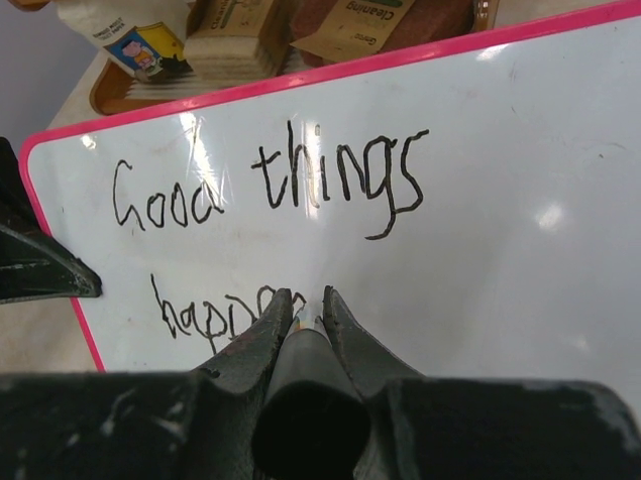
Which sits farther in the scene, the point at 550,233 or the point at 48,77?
the point at 48,77

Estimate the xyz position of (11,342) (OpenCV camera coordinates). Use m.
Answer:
(-0.368, 0.122, 0.464)

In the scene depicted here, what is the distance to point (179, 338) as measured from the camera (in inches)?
9.74

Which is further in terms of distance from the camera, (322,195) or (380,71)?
(322,195)

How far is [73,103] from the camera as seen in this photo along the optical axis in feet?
2.02

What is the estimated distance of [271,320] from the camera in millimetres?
117

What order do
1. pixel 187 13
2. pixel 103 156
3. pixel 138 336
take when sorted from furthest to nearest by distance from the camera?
pixel 187 13, pixel 138 336, pixel 103 156

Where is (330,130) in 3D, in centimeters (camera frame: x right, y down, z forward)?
(0.4, -4.8, 17.5)

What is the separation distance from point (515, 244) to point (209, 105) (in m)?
0.15

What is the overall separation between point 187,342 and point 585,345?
21.4 cm

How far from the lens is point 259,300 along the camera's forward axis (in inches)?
8.57

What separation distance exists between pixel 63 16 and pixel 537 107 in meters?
0.51

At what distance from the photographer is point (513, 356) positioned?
0.596 ft

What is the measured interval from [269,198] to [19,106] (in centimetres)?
65.3

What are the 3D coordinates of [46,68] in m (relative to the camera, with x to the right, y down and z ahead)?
(-0.446, -0.280, 0.639)

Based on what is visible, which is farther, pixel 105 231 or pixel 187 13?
pixel 187 13

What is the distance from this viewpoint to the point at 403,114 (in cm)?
16.3

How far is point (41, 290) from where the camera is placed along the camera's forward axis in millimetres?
259

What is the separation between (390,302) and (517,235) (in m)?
0.07

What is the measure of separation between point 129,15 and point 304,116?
15.23 inches

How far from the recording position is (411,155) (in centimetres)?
16.7

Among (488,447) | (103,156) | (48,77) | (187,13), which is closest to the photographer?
(488,447)

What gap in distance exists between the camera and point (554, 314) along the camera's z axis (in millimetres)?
169
